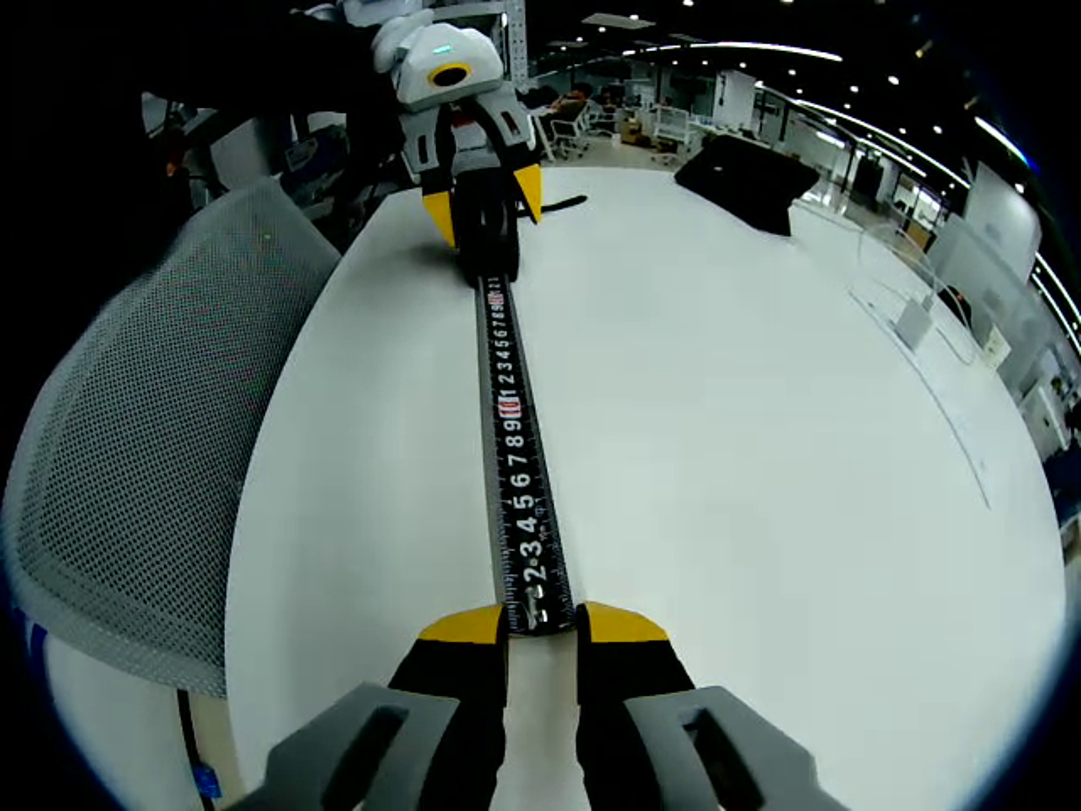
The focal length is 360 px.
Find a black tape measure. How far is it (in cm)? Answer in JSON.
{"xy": [537, 600], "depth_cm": 11.6}
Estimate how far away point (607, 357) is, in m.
0.206
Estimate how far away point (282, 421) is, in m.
0.187
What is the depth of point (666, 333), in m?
0.218
